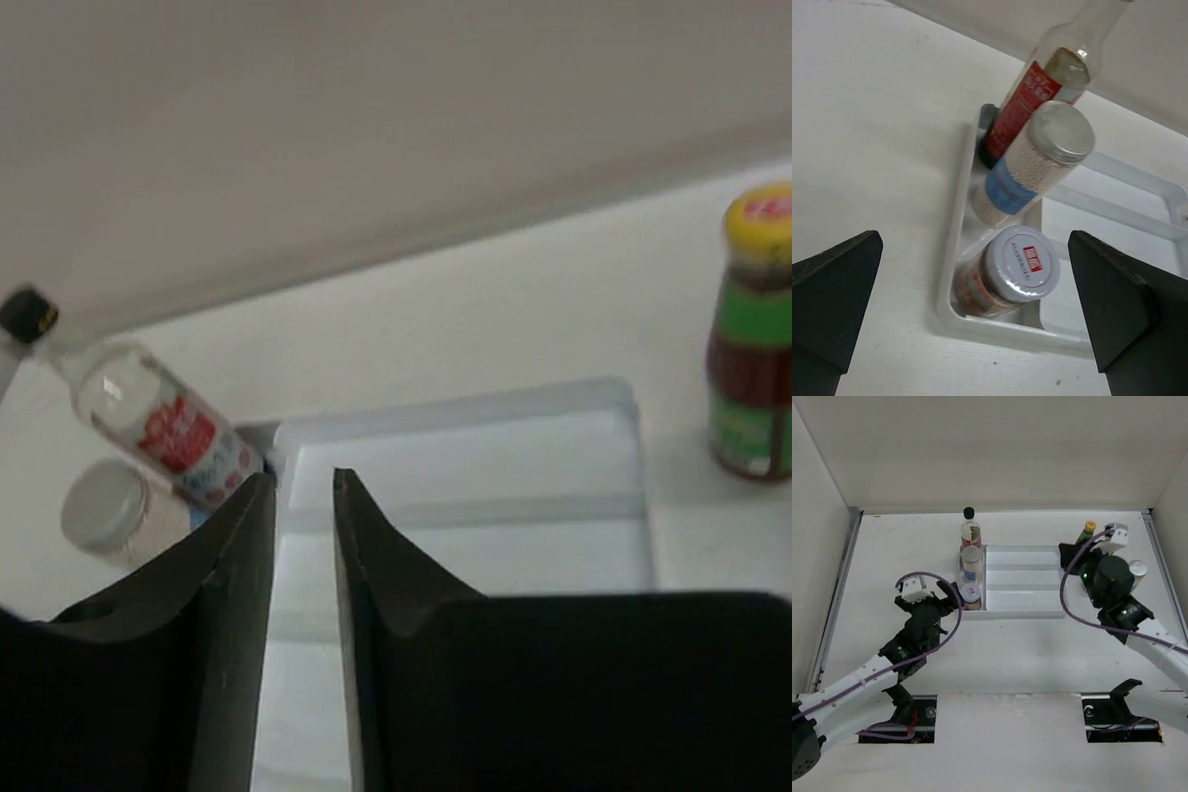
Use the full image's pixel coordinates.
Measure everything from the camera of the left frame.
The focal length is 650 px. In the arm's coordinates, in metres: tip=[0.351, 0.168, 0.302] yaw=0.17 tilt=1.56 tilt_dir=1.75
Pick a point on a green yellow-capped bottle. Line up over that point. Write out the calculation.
Green yellow-capped bottle: at (766, 328)
Going straight down, the gripper lands at: (567, 737)
Gap right in the picture ≈ 0.139 m
Gap up in the picture ≈ 0.114 m
Picture right, in the arm's axes = (cos(yaw), sin(yaw)) = (cos(0.17), sin(0.17)) = (0.986, 0.169)
Picture up, in the arm's axes = (-sin(yaw), cos(yaw)) = (-0.169, 0.986)
Move = gap right · picture right + gap up · picture up = 0.139 · (0.986, 0.169) + 0.114 · (-0.169, 0.986) = (0.118, 0.136) m
Goal = tip + move = (0.351, 0.168) + (0.118, 0.136) = (0.469, 0.304) m
Distance to move = √(0.118² + 0.136²) = 0.180 m
Already lined up (within 0.02 m)? 0.180 ≥ 0.02, so no
